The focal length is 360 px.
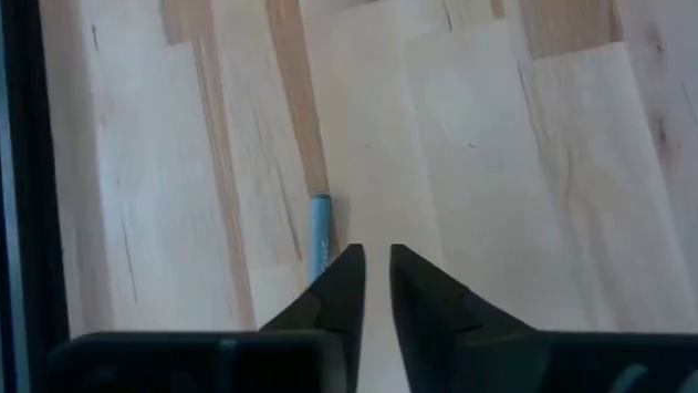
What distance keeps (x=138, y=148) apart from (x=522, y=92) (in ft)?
0.592

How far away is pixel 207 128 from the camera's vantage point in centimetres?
17.2

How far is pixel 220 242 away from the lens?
16.7 centimetres

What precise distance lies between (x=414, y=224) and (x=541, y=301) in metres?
0.060

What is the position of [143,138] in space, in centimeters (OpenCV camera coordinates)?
(-10.1, -2.8, 17.6)

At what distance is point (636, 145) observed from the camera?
0.474ft

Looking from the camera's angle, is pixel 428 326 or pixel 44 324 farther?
pixel 44 324

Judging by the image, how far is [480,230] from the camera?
151mm

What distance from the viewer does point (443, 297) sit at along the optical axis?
0.071 metres

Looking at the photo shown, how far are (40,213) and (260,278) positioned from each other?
0.117 meters

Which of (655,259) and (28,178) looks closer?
(655,259)

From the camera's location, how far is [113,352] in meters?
0.034

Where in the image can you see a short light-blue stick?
(321, 233)

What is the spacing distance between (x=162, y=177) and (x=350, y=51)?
108 millimetres

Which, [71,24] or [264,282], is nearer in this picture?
[264,282]

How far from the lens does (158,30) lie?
0.586 feet

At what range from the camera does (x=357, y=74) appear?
0.163 metres

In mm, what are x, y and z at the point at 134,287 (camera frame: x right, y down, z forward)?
(-104, 44, 171)
